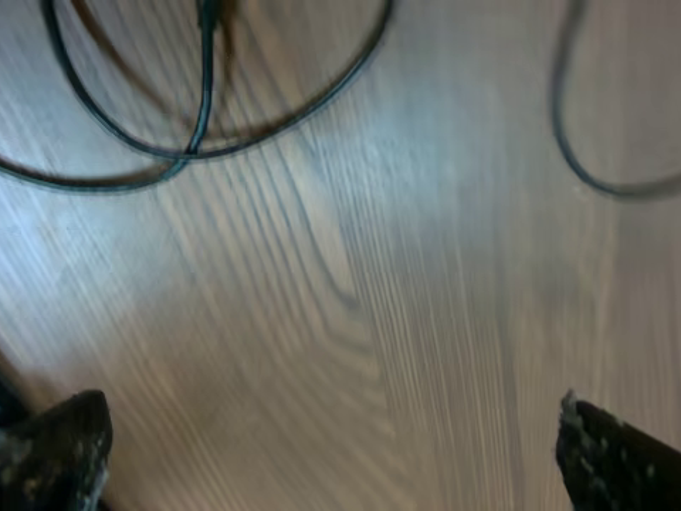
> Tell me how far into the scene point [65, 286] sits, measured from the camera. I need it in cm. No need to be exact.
The camera is 25 cm from point [65, 286].
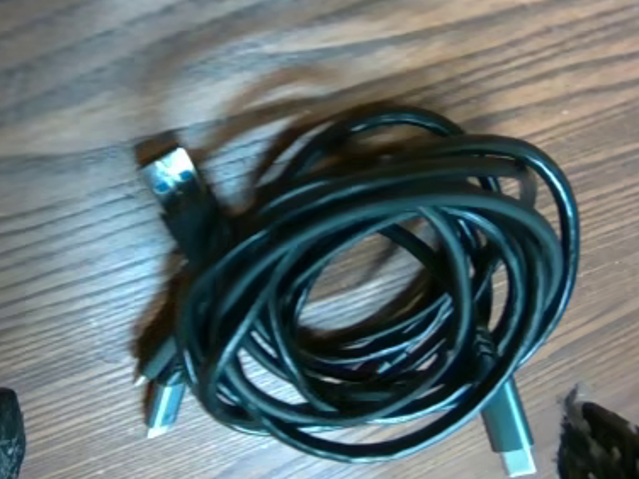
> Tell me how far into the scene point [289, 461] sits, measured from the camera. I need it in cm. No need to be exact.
The camera is 24 cm from point [289, 461].
